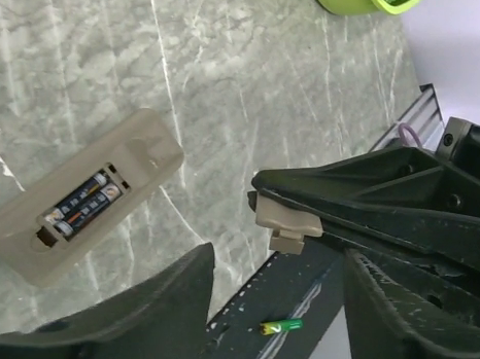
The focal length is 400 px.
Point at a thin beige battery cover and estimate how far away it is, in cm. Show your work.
Position in the image: (287, 223)
Edge pixels: (277, 250), (292, 209)
Size in pixels = √((292 - 277)² + (250 - 209)²) = 44 px
Actual size ≈ 1.7 cm
Depth = focal length × actual size / size in pixels = 400 × 1.7 / 44 = 15.5 cm
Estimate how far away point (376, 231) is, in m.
0.145
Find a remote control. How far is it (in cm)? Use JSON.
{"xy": [79, 200], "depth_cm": 23.7}
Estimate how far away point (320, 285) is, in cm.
43.9
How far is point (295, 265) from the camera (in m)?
0.411
